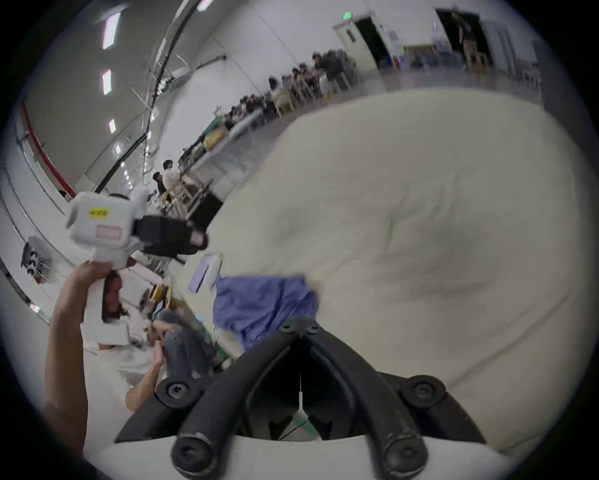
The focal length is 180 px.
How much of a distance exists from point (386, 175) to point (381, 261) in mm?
252

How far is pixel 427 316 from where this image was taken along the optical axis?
0.21 metres

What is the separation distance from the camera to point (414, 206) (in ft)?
1.08

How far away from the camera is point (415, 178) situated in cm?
36.5

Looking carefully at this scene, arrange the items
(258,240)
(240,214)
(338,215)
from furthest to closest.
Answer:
(240,214)
(258,240)
(338,215)

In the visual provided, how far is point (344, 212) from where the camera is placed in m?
0.43

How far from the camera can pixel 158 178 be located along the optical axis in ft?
10.49

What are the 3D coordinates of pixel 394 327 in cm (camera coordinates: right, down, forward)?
(15.2, 14.0, 23.5)

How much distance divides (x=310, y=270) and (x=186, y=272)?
65.0 cm

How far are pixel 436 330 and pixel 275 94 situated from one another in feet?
18.05

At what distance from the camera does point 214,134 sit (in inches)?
33.34

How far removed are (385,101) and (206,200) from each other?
1732 mm

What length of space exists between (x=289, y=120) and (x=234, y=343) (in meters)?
4.52

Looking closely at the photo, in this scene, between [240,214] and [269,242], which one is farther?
[240,214]

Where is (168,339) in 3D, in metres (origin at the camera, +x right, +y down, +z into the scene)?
(-0.600, 0.453, 0.582)

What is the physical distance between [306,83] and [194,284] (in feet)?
17.57

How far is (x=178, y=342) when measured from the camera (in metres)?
0.59

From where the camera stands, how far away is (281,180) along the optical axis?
2.305ft

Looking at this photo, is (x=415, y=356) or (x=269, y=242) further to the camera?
(x=269, y=242)

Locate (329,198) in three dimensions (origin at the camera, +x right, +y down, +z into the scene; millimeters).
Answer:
(85, -115, 482)

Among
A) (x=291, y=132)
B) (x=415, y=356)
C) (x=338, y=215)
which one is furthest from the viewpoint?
(x=291, y=132)

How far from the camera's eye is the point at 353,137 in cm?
62.3

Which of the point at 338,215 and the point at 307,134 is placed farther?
the point at 307,134
